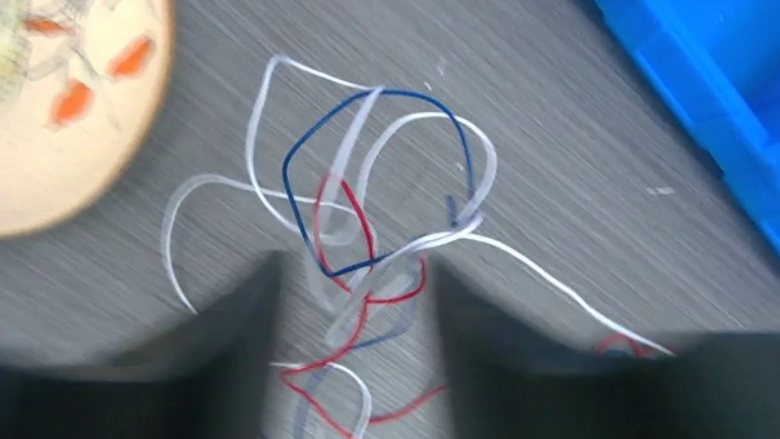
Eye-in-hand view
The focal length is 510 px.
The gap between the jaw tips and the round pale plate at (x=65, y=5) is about 23 cm.
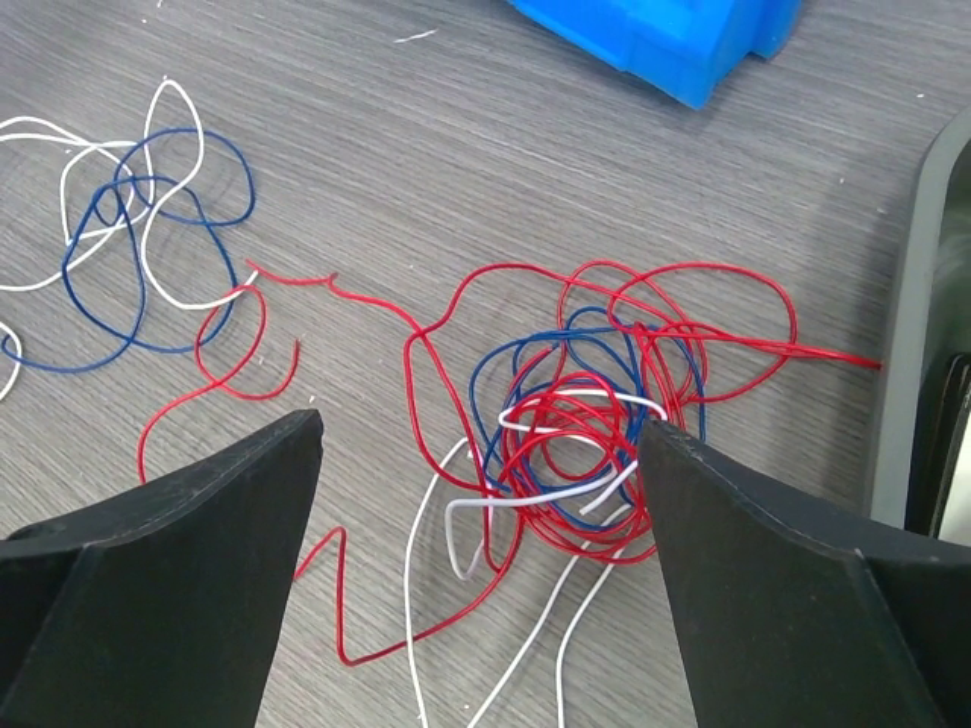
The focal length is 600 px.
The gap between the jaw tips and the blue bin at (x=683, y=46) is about 19 cm.
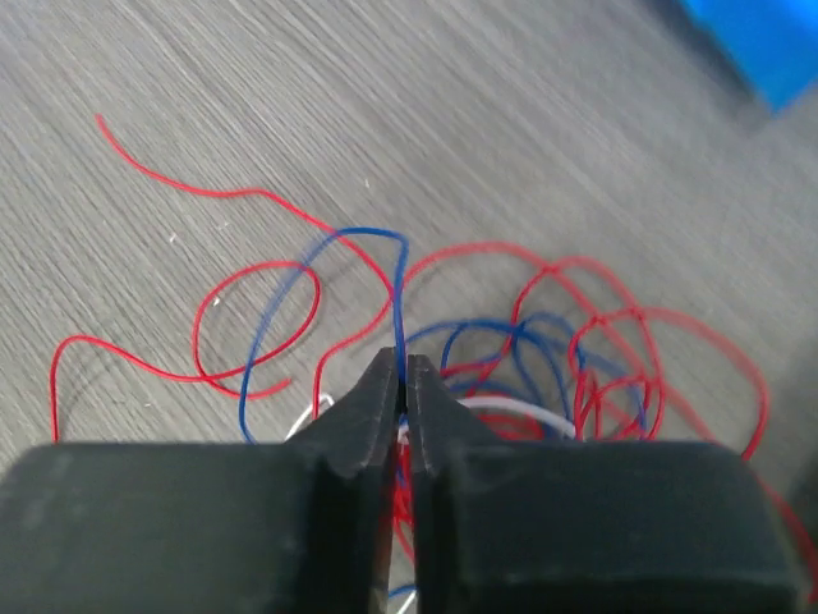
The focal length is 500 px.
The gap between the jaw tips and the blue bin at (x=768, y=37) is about 15 cm.
